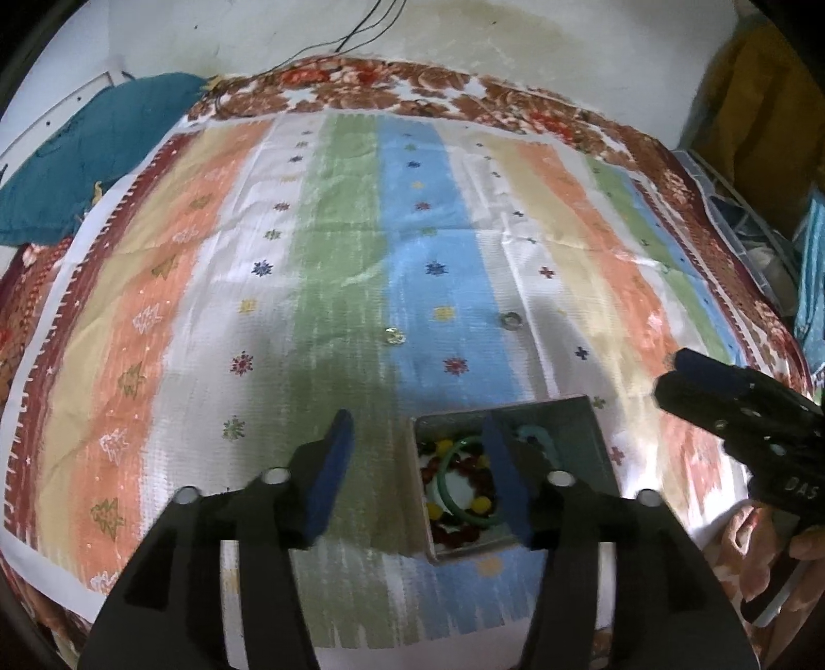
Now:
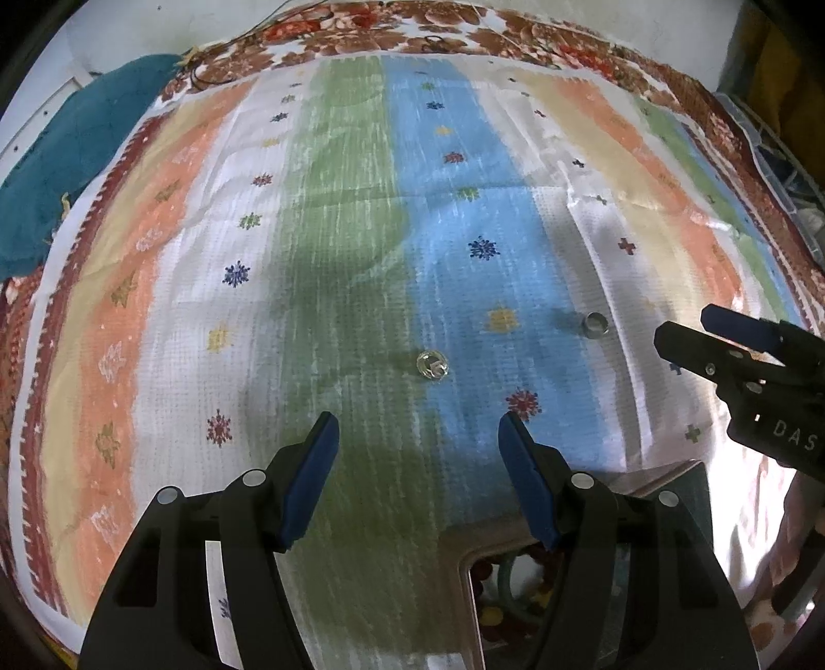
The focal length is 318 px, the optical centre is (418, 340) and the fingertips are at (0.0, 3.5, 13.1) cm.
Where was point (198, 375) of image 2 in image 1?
[230, 328]
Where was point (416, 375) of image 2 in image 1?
[383, 341]
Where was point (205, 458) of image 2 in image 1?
[226, 385]
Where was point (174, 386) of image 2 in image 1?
[207, 336]
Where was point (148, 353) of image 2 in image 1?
[185, 313]
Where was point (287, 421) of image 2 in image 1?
[295, 359]
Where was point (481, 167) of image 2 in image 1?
[441, 214]
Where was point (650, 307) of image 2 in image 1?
[561, 314]
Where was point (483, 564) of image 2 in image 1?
[427, 470]
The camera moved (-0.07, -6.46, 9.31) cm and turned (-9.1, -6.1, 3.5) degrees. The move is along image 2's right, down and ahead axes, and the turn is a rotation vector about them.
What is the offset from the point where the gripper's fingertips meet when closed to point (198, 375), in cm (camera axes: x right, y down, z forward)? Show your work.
Match in image 1: (230, 328)
Lens distortion: too large to triangulate
Depth by eye ≈ 17.3 cm
Right of the camera ≈ -14.6 cm
Down from the camera ≈ 2.3 cm
From the fingertips = (right, down, depth) − fingertips = (-14.6, 2.3, 17.3) − (0.0, 3.5, 13.1) = (-14.6, -1.2, 4.2) cm
Between the fingers? no
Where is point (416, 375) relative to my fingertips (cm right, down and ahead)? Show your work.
Match in image 1: (383, 341)
Lens distortion: small
Corrected for the turn = (383, 341) rotated by (9.1, 6.1, -3.5) degrees = (415, 291)
Parallax in y = 291 − 375 = -84 px
Pixels from centre = 291 − 340 = -49 px
Depth = (focal length × move down − pixels from centre × move ahead) ÷ parallax = (318 × (-6.46) − (-49) × 9.31) ÷ (-84) = (-2054.28 − (-456.19)) ÷ (-84) = -1598.09 ÷ (-84) = 19.0 cm
Right of the camera = (x − centre x) × depth ÷ focal length = (416 − 418) × 19.0 ÷ 318 = -0.1 cm
Down from the camera = (y − centre y) × depth ÷ focal length = (375 − 340) × 19.0 ÷ 318 = 2.1 cm
From the fingertips = (right, down, depth) − fingertips = (-0.1, 2.1, 19.0) − (0.0, 3.5, 13.1) = (-0.1, -1.4, 5.9) cm
Between the fingers? no
